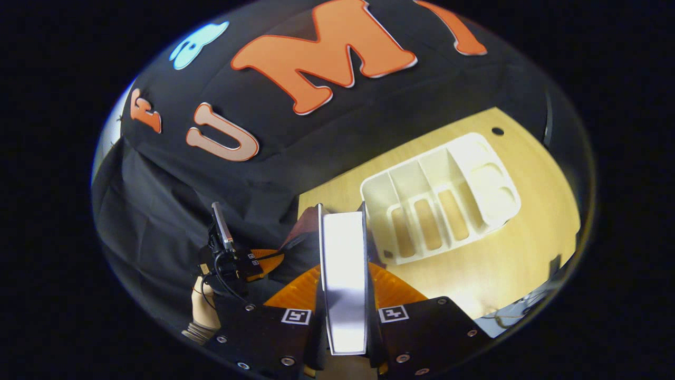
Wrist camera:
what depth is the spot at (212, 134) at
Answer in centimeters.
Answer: 41.1 cm
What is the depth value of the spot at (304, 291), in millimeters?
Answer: 96 mm
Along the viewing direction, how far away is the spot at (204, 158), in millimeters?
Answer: 511 mm
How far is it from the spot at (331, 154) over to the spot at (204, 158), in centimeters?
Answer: 52.7 cm
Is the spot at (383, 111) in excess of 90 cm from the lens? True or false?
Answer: false
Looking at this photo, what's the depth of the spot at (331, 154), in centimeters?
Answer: 61.8 cm
